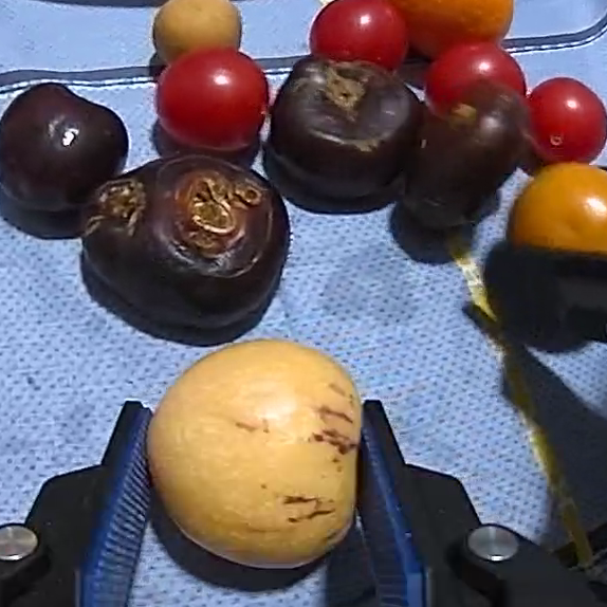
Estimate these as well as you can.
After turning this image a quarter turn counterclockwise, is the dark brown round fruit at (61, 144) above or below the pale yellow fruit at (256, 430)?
Below

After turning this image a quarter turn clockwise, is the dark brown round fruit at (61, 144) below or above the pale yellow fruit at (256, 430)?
Above

